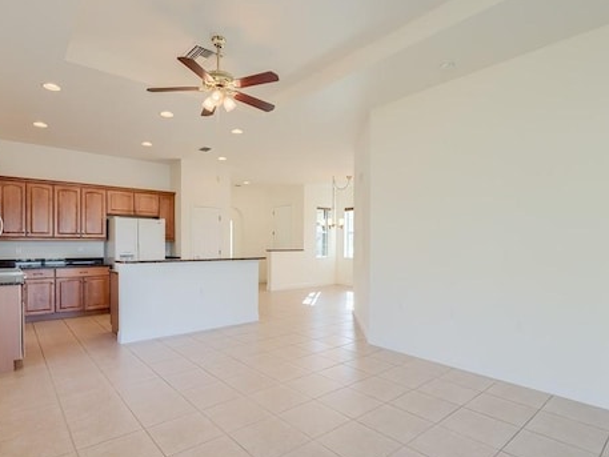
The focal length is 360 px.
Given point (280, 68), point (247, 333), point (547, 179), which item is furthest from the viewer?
point (247, 333)

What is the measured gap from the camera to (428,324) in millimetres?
3942

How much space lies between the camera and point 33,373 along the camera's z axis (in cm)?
323

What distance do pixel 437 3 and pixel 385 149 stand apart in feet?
5.65

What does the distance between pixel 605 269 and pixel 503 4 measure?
208 cm

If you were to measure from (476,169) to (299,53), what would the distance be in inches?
79.9

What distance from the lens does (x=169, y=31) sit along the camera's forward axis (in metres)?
3.10

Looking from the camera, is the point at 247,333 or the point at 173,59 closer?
the point at 173,59

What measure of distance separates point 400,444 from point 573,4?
3140 mm

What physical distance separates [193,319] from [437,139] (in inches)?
151

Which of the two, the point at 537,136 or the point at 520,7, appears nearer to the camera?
the point at 520,7

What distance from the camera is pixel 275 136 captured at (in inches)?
217

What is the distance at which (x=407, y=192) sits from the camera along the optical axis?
13.7ft

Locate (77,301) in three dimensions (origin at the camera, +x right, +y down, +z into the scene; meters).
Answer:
(-3.81, 1.23, 5.74)

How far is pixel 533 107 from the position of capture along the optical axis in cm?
328

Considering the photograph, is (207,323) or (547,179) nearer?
(547,179)

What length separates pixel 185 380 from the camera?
3.21 m

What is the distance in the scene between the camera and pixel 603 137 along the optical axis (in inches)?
116

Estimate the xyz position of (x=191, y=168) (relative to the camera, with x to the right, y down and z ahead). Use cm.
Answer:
(-225, -116, 701)

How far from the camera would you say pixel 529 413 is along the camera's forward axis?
2.75m

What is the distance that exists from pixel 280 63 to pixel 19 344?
378 centimetres

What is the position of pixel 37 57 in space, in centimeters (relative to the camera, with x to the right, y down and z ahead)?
(-235, -149, 309)

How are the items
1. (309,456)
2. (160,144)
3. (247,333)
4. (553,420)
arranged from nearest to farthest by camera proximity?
(309,456), (553,420), (247,333), (160,144)
